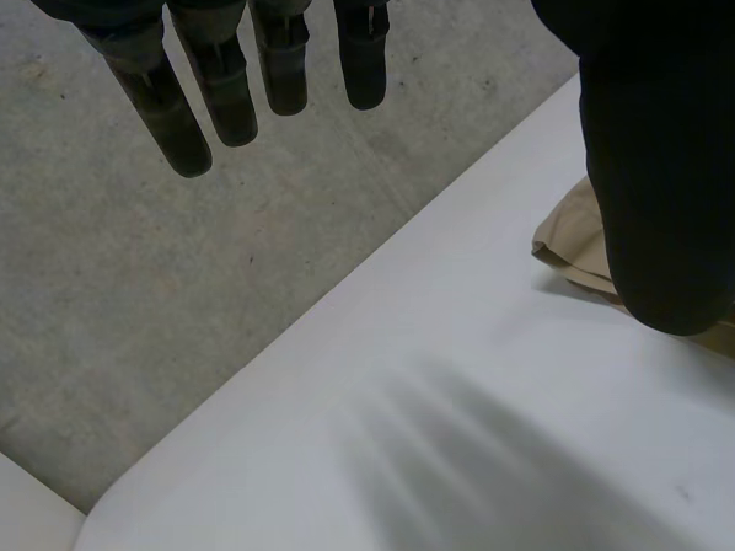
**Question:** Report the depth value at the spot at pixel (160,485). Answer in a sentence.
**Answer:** In camera coordinates, the spot at pixel (160,485) has a depth of 49.9 cm.

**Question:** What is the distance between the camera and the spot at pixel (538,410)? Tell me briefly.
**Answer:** The spot at pixel (538,410) sits 25.2 cm from the camera.

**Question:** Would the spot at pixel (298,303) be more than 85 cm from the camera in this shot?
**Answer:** no

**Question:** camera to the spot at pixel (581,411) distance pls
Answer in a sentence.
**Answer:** From where the picture was taken, the spot at pixel (581,411) is about 23.3 cm away.

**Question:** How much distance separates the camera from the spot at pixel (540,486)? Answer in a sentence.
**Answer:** The image puts the spot at pixel (540,486) at a depth of 21.5 cm.

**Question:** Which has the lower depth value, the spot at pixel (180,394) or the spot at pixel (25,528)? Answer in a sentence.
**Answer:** For the spot at pixel (180,394) versus the spot at pixel (25,528), closer to the camera is the spot at pixel (25,528).

